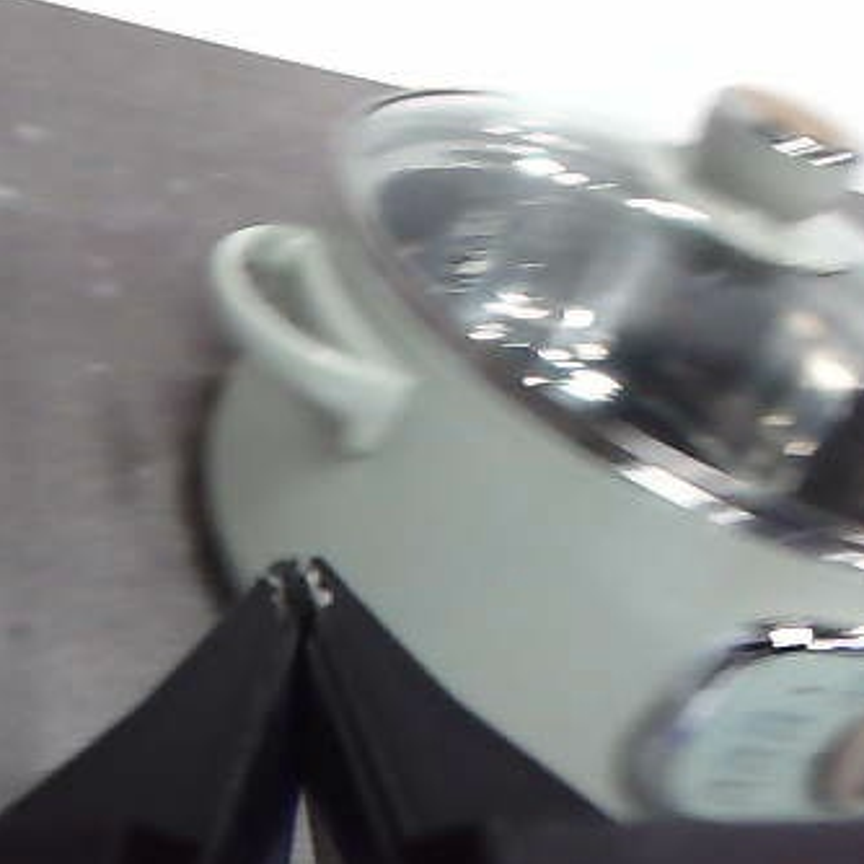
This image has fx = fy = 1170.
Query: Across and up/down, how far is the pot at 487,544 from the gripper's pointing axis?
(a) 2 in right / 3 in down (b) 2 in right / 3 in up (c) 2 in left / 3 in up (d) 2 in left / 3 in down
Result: (a)
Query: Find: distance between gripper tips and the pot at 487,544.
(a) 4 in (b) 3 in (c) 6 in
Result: (c)
